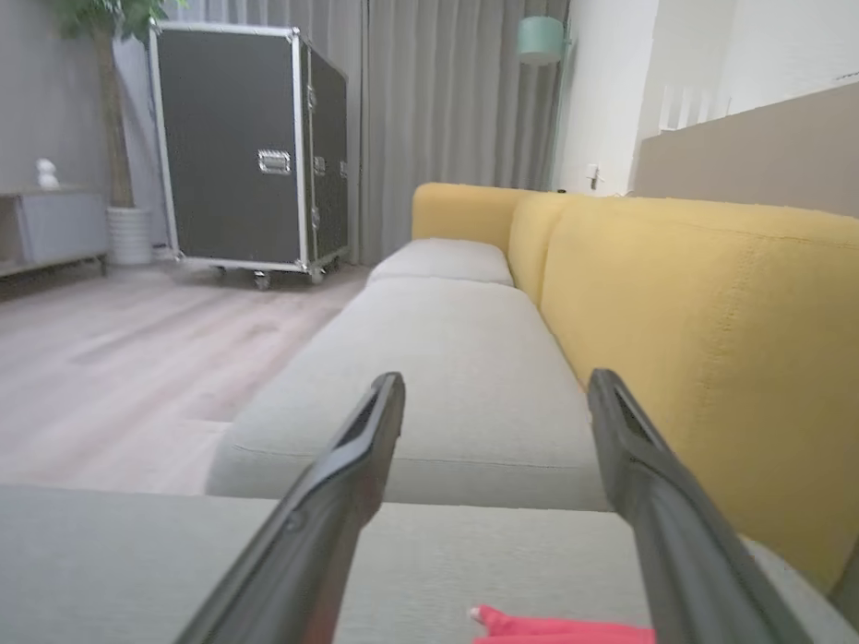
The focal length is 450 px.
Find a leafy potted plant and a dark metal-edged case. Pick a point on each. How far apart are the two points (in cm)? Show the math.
Leafy potted plant: at (105, 8), depth ≈ 238.8 cm
Dark metal-edged case: at (249, 89), depth ≈ 221.2 cm
Gap in the image plane ≈ 112.3 cm
Depth gap = 238.8 - 221.2 = 17.6 cm
Straight-line distance = sqrt(gap in the image plane^2 + depth gap^2) = sqrt(112.3^2 + 17.6^2) = 113.7 cm
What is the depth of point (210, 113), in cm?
224.0
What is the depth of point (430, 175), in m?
3.45
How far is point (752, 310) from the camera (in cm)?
49.4
